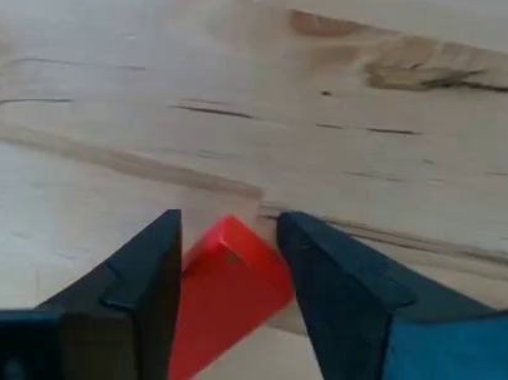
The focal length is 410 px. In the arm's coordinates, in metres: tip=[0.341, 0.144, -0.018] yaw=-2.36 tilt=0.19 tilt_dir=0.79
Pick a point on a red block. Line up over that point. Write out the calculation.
Red block: at (227, 284)
Spot straight below the gripper: (243, 224)
Offset right in the picture ≈ -0.002 m
Offset up in the picture ≈ -0.008 m
Picture right, in the arm's axes = (cos(yaw), sin(yaw)) = (cos(-2.36), sin(-2.36)) = (-0.710, -0.704)
Picture up, in the arm's axes = (-sin(yaw), cos(yaw)) = (0.704, -0.710)
Move = offset right * picture right + offset up * picture up = -0.002 * (-0.710, -0.704) + (-0.008) * (0.704, -0.710) = (-0.004, 0.007) m
Target = tip + move = (0.341, 0.144) + (-0.004, 0.007) = (0.337, 0.151) m
Length of the move = sqrt((-0.004)^2 + 0.007^2) = 0.008 m
Lined up already (within 0.02 m)? 0.008 < 0.02, so yes
